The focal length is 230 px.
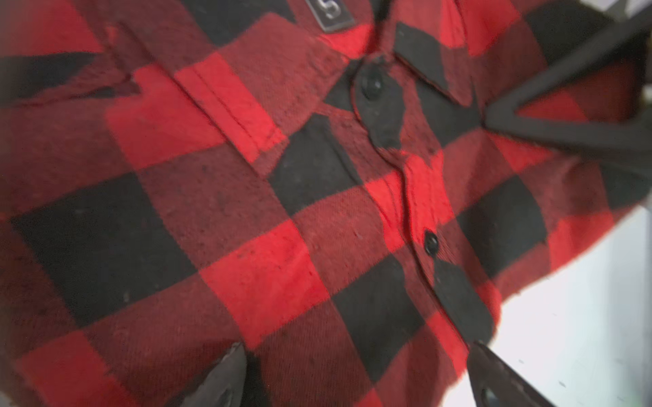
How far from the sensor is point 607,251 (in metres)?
0.222

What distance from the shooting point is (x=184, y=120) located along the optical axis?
94 millimetres

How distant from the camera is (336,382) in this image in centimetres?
10.1

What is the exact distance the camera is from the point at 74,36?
0.085 m

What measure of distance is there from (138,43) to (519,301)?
0.842 feet

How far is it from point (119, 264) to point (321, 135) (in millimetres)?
94

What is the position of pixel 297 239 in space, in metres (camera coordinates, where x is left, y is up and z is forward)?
(0.018, -0.012, 0.103)

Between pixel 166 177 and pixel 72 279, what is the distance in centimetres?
4.3

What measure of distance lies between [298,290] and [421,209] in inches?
2.99

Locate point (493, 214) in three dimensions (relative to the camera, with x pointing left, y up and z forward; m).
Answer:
(-0.090, -0.001, 0.133)

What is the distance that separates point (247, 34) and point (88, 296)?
112 millimetres

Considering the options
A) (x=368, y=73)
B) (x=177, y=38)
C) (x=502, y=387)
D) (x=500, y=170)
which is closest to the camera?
(x=502, y=387)

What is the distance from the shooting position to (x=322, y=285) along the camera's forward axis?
0.106m

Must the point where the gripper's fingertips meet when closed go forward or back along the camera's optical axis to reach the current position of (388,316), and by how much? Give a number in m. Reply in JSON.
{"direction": "forward", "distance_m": 0.020}

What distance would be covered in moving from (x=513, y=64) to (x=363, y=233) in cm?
13.9

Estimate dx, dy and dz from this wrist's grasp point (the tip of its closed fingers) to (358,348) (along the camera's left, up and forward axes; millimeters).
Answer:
(-9, -9, 11)

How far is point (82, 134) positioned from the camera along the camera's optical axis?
83 mm

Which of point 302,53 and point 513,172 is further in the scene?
point 513,172

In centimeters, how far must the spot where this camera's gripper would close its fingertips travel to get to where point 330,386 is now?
2.2

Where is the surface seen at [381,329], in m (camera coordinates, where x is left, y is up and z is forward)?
(-0.022, -0.054, 0.112)

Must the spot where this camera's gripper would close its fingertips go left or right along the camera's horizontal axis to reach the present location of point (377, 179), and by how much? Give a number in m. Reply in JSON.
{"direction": "right", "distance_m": 0.021}

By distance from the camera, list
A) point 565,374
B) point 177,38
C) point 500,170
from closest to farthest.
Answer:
1. point 177,38
2. point 500,170
3. point 565,374

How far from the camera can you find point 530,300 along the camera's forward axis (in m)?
0.171

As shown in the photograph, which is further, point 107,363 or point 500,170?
point 500,170

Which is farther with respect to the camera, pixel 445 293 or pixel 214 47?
pixel 445 293

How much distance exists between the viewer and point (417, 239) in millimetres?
124

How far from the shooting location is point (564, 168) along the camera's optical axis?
130mm
